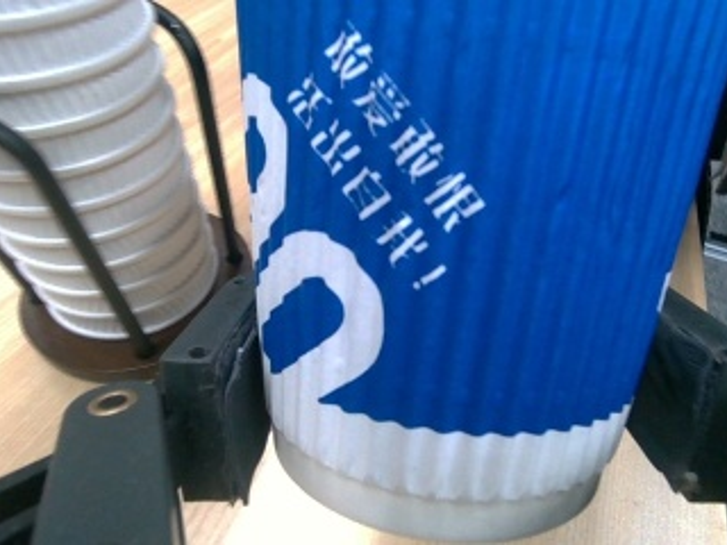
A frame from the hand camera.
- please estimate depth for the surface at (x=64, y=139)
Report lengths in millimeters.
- It's roughly 154mm from the lens.
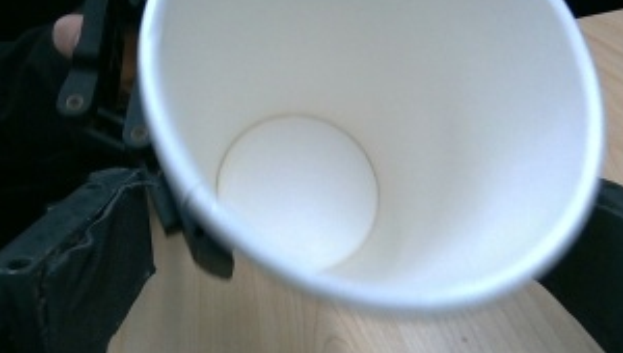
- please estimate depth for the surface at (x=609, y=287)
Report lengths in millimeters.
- It's roughly 71mm from the lens.
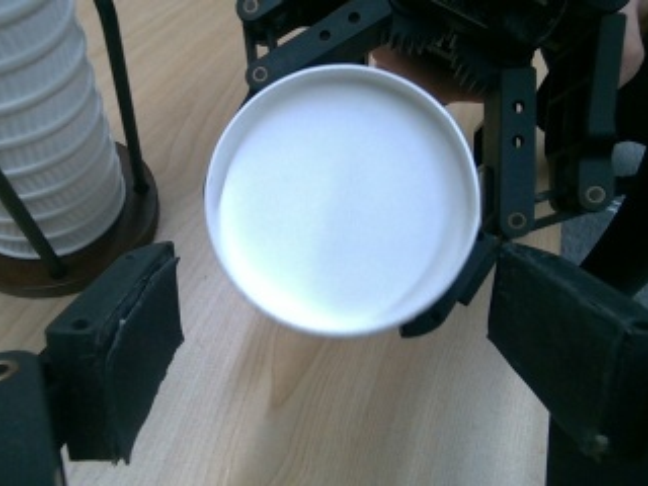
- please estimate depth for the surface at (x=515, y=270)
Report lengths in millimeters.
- It's roughly 81mm from the lens.
